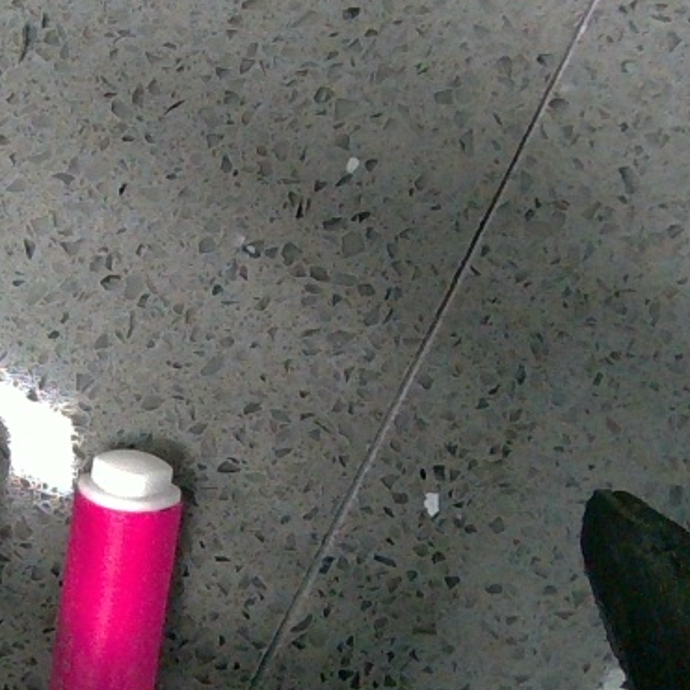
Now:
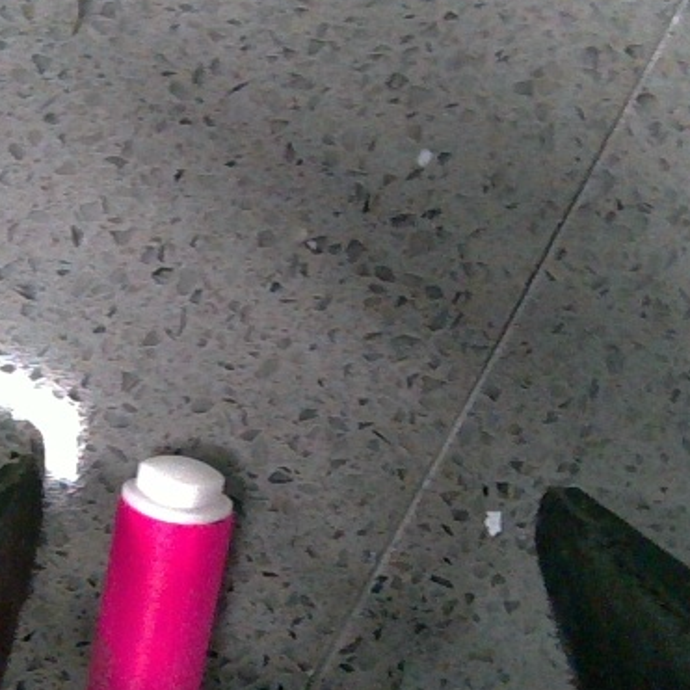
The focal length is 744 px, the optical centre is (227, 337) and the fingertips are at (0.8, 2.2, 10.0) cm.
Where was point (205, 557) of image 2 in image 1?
[157, 543]
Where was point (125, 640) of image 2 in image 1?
[85, 625]
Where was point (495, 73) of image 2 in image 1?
[416, 84]
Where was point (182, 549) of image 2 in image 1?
[135, 536]
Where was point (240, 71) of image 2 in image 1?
[177, 90]
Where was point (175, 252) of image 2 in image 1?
[122, 260]
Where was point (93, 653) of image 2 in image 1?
[57, 639]
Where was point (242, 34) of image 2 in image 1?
[178, 56]
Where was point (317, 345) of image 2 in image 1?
[258, 342]
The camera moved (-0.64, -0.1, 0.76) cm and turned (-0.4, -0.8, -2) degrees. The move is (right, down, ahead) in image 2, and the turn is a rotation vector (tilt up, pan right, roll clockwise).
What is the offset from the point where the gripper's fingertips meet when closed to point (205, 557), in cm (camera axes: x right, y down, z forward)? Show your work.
Same point in image 1: (157, 543)
Lens distortion: small
With the camera's turn undone = (157, 543) rotated by (0.4, 0.8, 2) degrees = (161, 535)
Shift in x = 161 - 205 = -44 px
Pixels from centre = 161 - 227 = -66 px
Depth = (focal length × move right - pixels from centre × move ahead) / shift = (744 × (-0.64) - (-66) × 0.76) / (-44) = (-476.16 - (-50.16)) / (-44) = -426 / (-44) = 9.7 cm
Right of the camera = (x - centre x) × depth / focal length = (205 - 227) × 9.7 / 744 = -0.3 cm
Down from the camera = (y - centre y) × depth / focal length = (557 - 337) × 9.7 / 744 = 2.9 cm
Offset = (right, down, depth) - fingertips = (-0.3, 2.9, 9.7) - (0.8, 2.2, 10.0) = (-1.1, 0.7, -0.3) cm
If I closed now, would that point be between the fingertips? yes
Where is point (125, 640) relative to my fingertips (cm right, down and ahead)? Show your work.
Same point in image 1: (85, 625)
Lens distortion: small
With the camera's turn undone = (85, 625) rotated by (0.4, 0.8, 2) degrees = (86, 613)
Shift in x = 86 - 125 = -39 px
Pixels from centre = 86 - 227 = -141 px
Depth = (focal length × move right - pixels from centre × move ahead) / shift = (744 × (-0.64) - (-141) × 0.76) / (-39) = (-476.16 - (-107.16)) / (-39) = -369 / (-39) = 9.5 cm
Right of the camera = (x - centre x) × depth / focal length = (125 - 227) × 9.5 / 744 = -1.3 cm
Down from the camera = (y - centre y) × depth / focal length = (640 - 337) × 9.5 / 744 = 3.9 cm
Offset = (right, down, depth) - fingertips = (-1.3, 3.9, 9.5) - (0.8, 2.2, 10.0) = (-2.1, 1.7, -0.5) cm
If I closed now, would that point be between the fingertips? maybe
